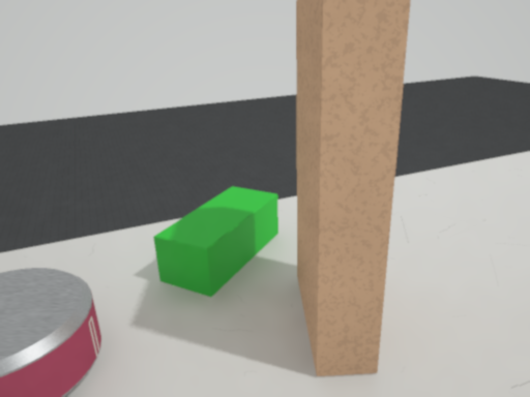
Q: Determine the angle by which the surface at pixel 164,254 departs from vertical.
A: 0°
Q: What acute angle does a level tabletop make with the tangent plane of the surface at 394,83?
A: 90°
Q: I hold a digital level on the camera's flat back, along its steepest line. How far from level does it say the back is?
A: 67°
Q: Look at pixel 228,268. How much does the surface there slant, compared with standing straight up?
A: 0°
